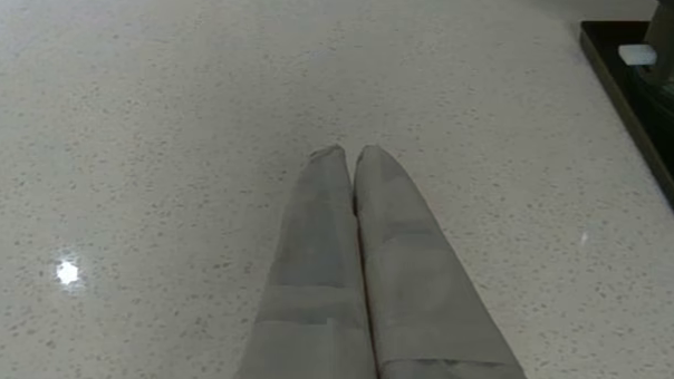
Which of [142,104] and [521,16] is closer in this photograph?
[142,104]

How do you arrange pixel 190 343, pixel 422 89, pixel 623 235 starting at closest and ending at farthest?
pixel 190 343 → pixel 623 235 → pixel 422 89

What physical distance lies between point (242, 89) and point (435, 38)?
0.172 metres

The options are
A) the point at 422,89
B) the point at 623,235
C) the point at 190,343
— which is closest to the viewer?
the point at 190,343

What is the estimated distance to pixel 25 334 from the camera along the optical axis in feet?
1.213

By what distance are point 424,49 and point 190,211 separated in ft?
0.830

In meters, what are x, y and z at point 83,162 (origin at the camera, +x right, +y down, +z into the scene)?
(-0.172, -0.018, 0.475)

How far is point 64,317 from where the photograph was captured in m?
0.380

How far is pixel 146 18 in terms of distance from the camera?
2.033 ft

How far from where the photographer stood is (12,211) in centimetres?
43.8

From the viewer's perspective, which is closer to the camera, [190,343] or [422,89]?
[190,343]

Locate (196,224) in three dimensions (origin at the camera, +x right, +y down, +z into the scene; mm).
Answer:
(-87, 22, 437)

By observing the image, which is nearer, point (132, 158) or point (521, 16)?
point (132, 158)

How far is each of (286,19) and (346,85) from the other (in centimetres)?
11.0

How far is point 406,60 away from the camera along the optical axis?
0.582 metres

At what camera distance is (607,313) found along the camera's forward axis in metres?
0.402

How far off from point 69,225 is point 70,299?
59 mm

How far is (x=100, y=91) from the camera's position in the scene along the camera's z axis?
53.8 centimetres

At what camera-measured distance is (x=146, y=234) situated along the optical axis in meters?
0.429

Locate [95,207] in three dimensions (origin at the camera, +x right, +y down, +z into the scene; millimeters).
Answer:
(-153, 12, 443)

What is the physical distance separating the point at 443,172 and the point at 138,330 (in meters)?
0.223

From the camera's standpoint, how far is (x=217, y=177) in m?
0.470

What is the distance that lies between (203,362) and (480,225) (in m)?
0.189
